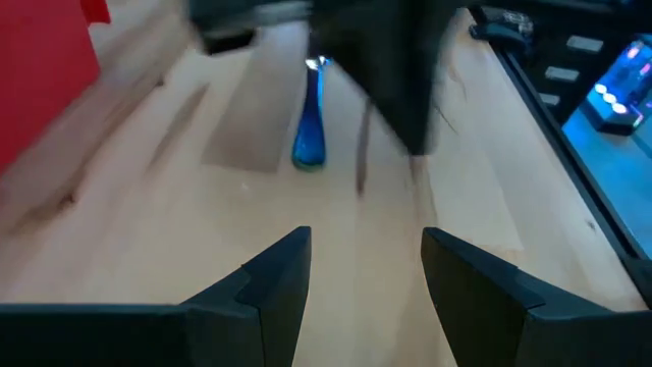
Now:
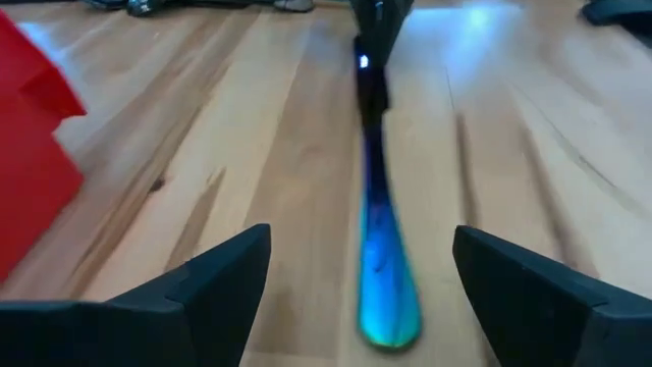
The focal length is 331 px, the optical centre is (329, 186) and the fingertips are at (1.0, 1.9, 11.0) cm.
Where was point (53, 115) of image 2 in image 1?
[90, 16]
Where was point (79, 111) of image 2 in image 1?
[107, 19]
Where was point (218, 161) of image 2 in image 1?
[204, 77]
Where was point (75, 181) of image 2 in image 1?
[97, 70]
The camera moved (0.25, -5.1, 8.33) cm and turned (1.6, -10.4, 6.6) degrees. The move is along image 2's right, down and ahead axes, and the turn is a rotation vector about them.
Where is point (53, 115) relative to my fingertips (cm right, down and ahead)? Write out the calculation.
Match in image 1: (90, 16)
Lens distortion: small
Without the rotation = (90, 16) rotated by (-1.6, 10.4, -6.6) degrees = (159, 67)
Disparity in x = 159 - 53 = 106 px
Pixels from centre = 159 - 329 = -170 px
Depth = (focal length * move right - pixels from centre * move ahead) / disparity = (331 * 0.25 - (-170) * 8.33) / 106 = (82.75 - (-1416.1)) / 106 = 1498.85 / 106 = 14.1 cm
Right of the camera ~ -11.9 cm
Down from the camera ~ -3.1 cm
Offset = (right, down, depth) - fingertips = (-11.9, -3.1, 14.1) - (1.0, 1.9, 11.0) = (-12.9, -5.0, 3.1) cm
Between the fingers? no
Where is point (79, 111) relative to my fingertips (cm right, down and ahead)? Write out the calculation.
Match in image 1: (107, 19)
Lens distortion: small
Without the rotation = (107, 19) rotated by (-1.6, 10.4, -6.6) degrees = (173, 66)
Disparity in x = 173 - 79 = 94 px
Pixels from centre = 173 - 329 = -156 px
Depth = (focal length * move right - pixels from centre * move ahead) / disparity = (331 * 0.25 - (-156) * 8.33) / 94 = (82.75 - (-1299.48)) / 94 = 1382.23 / 94 = 14.7 cm
Right of the camera = (x - centre x) * depth / focal length = (79 - 329) * 14.7 / 331 = -11.1 cm
Down from the camera = (y - centre y) * depth / focal length = (111 - 186) * 14.7 / 331 = -3.3 cm
Offset = (right, down, depth) - fingertips = (-11.1, -3.3, 14.7) - (1.0, 1.9, 11.0) = (-12.1, -5.2, 3.7) cm
Between the fingers? no
